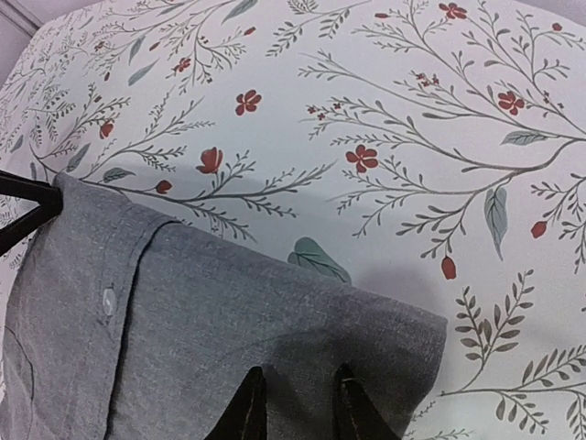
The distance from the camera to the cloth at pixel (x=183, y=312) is 11 cm.
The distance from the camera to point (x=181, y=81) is 19 cm.
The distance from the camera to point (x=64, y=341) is 14 cm.
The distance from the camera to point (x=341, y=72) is 16 cm.
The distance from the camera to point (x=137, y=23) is 23 cm.
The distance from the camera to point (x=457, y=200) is 13 cm.
